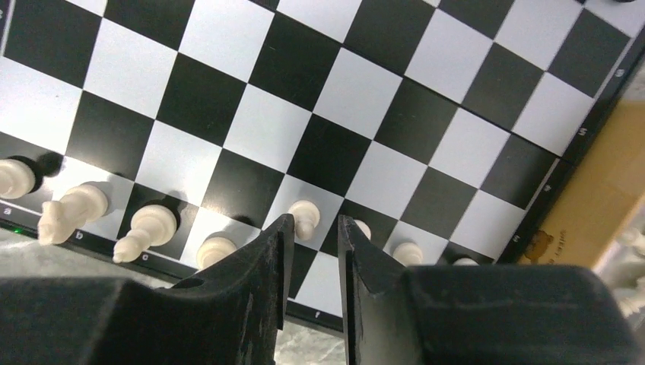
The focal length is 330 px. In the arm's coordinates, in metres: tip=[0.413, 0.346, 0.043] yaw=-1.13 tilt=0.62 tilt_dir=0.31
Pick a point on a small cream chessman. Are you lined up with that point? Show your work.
Small cream chessman: pixel (79, 208)
Where the gripper would land if lowered vertically: (314, 211)
Gap right in the picture ≈ -0.102 m
Gap up in the picture ≈ 0.009 m
Picture right, in the arm's axes = (cos(yaw), sin(yaw)) = (cos(-1.13), sin(-1.13)) = (0.427, -0.904)
Picture up, in the arm's axes = (-sin(yaw), cos(yaw)) = (0.904, 0.427)
Move = gap right × picture right + gap up × picture up = -0.102 × (0.427, -0.904) + 0.009 × (0.904, 0.427) = (-0.035, 0.096) m
Goal = tip + move = (0.413, 0.346) + (-0.035, 0.096) = (0.378, 0.442) m
Length of the move = √((-0.035)² + 0.096²) = 0.102 m
Lined up (within 0.02 m)? 0.102 ≥ 0.02, so no
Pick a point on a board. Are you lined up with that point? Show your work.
Board: pixel (404, 112)
Where the gripper would land if lowered vertically: (314, 211)
Gap right in the picture ≈ 0.044 m
Gap up in the picture ≈ 0.048 m
Picture right, in the arm's axes = (cos(yaw), sin(yaw)) = (cos(-1.13), sin(-1.13)) = (0.427, -0.904)
Picture up, in the arm's axes = (-sin(yaw), cos(yaw)) = (0.904, 0.427)
Move = gap right × picture right + gap up × picture up = 0.044 × (0.427, -0.904) + 0.048 × (0.904, 0.427) = (0.062, -0.019) m
Goal = tip + move = (0.413, 0.346) + (0.062, -0.019) = (0.475, 0.327) m
Length of the move = √(0.062² + (-0.019)²) = 0.065 m
Lined up (within 0.02 m)? 0.065 ≥ 0.02, so no
